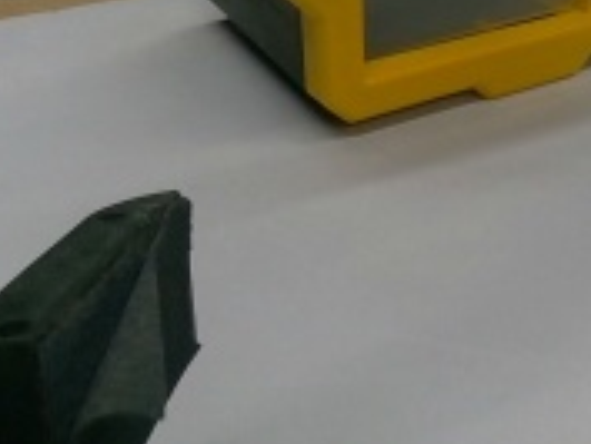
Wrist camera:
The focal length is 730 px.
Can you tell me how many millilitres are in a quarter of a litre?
250 millilitres
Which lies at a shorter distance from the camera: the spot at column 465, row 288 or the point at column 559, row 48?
spot at column 465, row 288
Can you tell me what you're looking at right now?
I see part of a yellow and dark grey object on a white, paper-like surface, with a dark gripper finger at the lower left.
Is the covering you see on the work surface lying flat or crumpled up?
Lying flat
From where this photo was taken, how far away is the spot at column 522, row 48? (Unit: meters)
0.289
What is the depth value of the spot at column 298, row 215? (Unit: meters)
0.241
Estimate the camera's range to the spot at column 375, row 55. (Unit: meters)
0.277
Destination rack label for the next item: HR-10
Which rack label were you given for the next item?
HR-10
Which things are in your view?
Yellow and grey object, white surface, dark gripper finger
